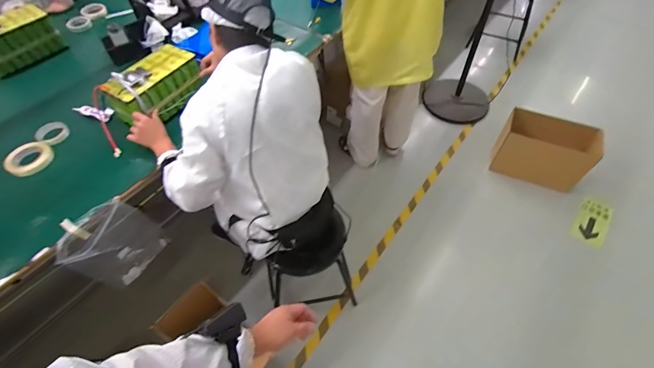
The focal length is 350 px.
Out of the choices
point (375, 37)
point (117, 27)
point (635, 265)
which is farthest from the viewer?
point (635, 265)

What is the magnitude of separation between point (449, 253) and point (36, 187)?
1681 millimetres

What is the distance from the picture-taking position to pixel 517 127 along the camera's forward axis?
1692 mm

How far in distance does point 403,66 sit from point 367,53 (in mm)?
153

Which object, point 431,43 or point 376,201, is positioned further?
point 376,201

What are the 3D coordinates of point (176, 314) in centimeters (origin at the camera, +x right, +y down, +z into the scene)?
(-52.6, 45.5, 121.3)

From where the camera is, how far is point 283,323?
0.610 m

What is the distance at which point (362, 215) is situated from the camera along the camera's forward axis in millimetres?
1971

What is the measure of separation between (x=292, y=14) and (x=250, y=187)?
101.6 cm

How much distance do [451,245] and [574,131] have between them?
2.515 feet

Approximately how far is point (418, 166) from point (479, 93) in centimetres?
58.2

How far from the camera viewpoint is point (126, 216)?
1.153m

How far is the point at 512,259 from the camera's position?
1.658 m

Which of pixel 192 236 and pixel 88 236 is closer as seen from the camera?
pixel 88 236

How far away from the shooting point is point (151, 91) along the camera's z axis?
3.633 ft

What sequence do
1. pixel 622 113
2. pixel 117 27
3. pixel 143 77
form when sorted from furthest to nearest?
pixel 622 113
pixel 117 27
pixel 143 77

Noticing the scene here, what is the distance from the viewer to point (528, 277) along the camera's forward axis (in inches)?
62.83

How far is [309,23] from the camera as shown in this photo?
1.524 m

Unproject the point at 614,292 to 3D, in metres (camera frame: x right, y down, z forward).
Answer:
(1.656, 0.625, 1.999)

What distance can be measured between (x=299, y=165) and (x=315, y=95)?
0.700ft

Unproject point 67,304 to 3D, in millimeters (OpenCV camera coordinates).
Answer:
(-1081, 503, 1450)

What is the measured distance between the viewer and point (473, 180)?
180.1 cm

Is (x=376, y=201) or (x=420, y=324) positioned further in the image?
(x=376, y=201)
